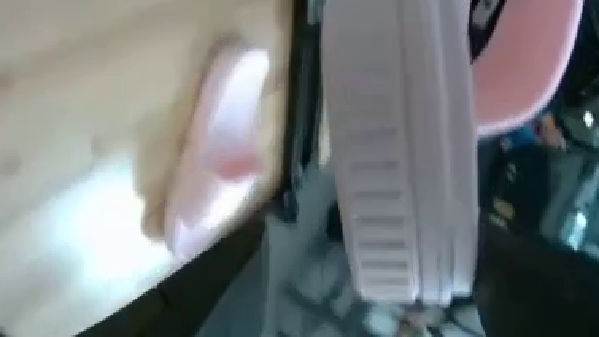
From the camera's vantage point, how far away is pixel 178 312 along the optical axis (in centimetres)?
6.8

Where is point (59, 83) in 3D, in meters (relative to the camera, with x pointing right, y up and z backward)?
(-0.178, 0.064, -0.395)

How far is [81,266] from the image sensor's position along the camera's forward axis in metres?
0.499

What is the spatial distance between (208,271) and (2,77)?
0.338 m

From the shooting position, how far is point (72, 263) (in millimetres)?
484

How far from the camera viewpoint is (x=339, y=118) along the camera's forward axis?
103 mm

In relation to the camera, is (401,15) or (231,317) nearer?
(231,317)

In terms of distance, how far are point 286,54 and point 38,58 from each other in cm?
34.2

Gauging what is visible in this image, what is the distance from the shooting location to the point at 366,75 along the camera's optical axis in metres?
0.101

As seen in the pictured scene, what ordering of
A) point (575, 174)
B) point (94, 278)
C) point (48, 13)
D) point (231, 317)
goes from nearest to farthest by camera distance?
point (231, 317)
point (48, 13)
point (94, 278)
point (575, 174)

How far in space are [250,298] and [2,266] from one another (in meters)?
0.404

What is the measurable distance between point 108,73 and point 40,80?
0.200 feet

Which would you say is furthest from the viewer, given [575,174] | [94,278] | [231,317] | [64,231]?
[575,174]

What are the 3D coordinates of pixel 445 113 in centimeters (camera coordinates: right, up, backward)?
(2.9, 1.1, -10.0)

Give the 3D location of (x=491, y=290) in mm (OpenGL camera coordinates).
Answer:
(36, -23, -95)

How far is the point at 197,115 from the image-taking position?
21.80 inches

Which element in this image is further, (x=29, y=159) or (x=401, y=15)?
(x=29, y=159)

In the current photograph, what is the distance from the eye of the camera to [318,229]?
3.600m

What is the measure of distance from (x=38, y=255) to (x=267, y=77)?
1.064 feet

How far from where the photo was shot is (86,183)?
459mm

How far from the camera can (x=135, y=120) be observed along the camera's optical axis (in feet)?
1.569

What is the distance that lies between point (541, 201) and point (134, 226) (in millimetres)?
4819

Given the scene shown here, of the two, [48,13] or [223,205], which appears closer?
[48,13]
